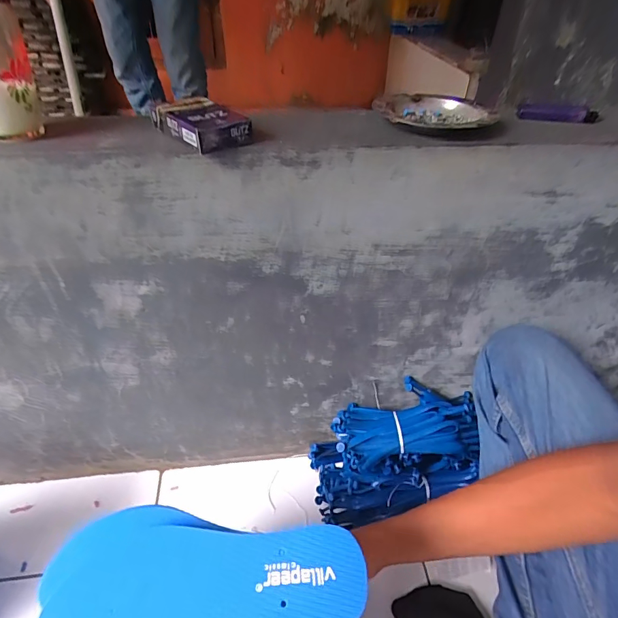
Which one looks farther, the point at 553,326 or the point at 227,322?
the point at 553,326

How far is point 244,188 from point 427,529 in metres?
0.39

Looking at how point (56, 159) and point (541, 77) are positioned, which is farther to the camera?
point (541, 77)

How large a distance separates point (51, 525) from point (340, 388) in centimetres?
48.8

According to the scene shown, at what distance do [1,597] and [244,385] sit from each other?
429 mm

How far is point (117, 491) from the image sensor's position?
0.63 metres

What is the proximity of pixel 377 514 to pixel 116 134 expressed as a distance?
1.848 ft

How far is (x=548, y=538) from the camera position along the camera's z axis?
34.7 cm

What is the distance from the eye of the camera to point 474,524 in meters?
0.38

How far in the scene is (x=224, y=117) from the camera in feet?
1.13

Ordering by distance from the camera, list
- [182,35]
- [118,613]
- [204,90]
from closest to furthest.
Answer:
1. [118,613]
2. [182,35]
3. [204,90]

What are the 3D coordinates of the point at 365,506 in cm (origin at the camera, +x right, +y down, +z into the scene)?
(8.0, 28.0, 55.0)

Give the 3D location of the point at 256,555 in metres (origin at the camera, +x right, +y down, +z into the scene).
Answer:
(-0.044, 0.205, 0.321)

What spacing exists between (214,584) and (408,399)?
383mm

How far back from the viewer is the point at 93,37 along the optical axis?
1.38m

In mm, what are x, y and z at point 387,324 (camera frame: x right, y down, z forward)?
(100, 20, 494)

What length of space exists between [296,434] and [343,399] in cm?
11.2

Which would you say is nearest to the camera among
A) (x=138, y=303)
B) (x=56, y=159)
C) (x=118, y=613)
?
(x=118, y=613)

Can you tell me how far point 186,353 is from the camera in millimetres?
492

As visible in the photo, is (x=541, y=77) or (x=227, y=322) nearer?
(x=227, y=322)

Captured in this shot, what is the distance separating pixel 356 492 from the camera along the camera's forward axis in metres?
0.55

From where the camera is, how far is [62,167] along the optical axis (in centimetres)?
33.1

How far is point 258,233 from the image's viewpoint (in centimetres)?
39.1
